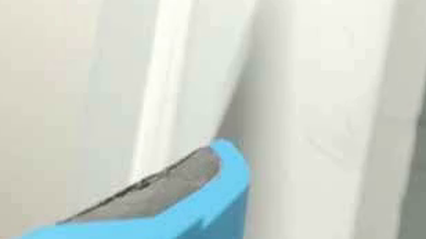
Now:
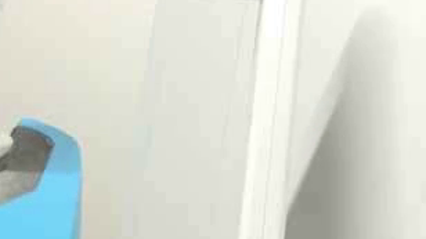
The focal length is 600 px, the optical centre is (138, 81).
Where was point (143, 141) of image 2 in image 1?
[93, 108]
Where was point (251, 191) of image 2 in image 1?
[146, 131]
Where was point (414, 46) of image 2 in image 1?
[305, 6]
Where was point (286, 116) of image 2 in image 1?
[181, 65]
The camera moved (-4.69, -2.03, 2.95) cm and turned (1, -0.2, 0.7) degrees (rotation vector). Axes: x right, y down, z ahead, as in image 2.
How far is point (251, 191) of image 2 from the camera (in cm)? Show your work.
Same point in image 1: (146, 131)
Lens distortion: small
Corrected for the turn = (146, 131) rotated by (-1, 0.2, -0.7) degrees = (149, 141)
Disparity in x = 149 - 251 = -102 px
Pixels from centre = 149 - 138 = 11 px
Depth = (focal length * move right - pixels from centre * move ahead) / disparity = (600 * (-4.69) - 11 * 2.95) / (-102) = (-2814 - 32.45) / (-102) = -2846.45 / (-102) = 27.9 cm
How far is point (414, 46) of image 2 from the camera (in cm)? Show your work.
Same point in image 1: (305, 6)
Lens distortion: small
Corrected for the turn = (305, 6) rotated by (-1, 0.2, -0.7) degrees = (306, 15)
Disparity in x = 306 - 414 = -108 px
Pixels from centre = 306 - 138 = 168 px
Depth = (focal length * move right - pixels from centre * move ahead) / disparity = (600 * (-4.69) - 168 * 2.95) / (-108) = (-2814 - 495.6) / (-108) = -3309.6 / (-108) = 30.6 cm
